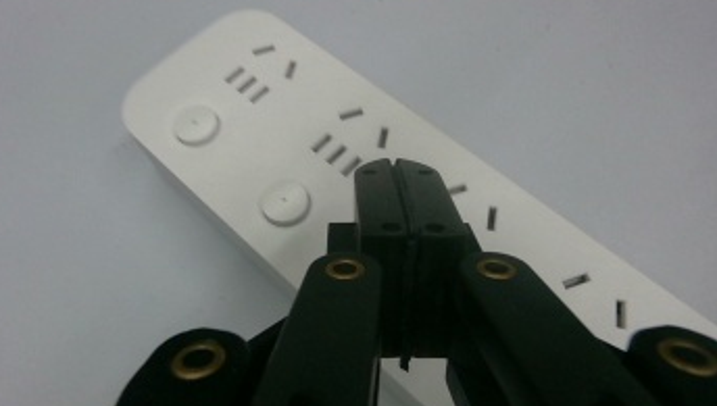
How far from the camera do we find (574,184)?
0.555ft

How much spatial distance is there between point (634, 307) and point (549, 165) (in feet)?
0.223

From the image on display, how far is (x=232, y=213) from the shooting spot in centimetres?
13.6

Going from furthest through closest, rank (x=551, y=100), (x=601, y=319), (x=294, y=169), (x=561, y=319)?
1. (x=551, y=100)
2. (x=294, y=169)
3. (x=601, y=319)
4. (x=561, y=319)

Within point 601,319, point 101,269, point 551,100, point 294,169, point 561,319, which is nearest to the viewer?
point 561,319

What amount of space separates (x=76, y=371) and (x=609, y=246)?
187 millimetres

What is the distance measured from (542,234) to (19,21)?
0.248 metres

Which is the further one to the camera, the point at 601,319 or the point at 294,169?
the point at 294,169

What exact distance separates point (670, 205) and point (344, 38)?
0.146m

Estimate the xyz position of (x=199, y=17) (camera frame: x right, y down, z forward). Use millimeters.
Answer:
(-74, -86, 212)

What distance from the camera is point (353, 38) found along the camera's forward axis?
8.00 inches

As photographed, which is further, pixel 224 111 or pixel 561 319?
pixel 224 111

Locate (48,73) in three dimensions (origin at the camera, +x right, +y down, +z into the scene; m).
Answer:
(-0.137, -0.057, 0.201)

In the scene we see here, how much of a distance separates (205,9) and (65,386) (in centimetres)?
16.7

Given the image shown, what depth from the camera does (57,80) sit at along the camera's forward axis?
20.0 cm

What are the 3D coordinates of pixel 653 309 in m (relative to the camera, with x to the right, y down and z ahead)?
(0.079, 0.028, 0.119)

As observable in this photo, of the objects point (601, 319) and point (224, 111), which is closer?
point (601, 319)

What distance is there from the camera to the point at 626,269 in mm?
124

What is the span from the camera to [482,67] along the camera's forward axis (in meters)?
0.194

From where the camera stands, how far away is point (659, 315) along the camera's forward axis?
11.8cm

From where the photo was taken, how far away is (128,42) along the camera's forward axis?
207 mm

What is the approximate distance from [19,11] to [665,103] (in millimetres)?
293

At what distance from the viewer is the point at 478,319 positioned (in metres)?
0.067
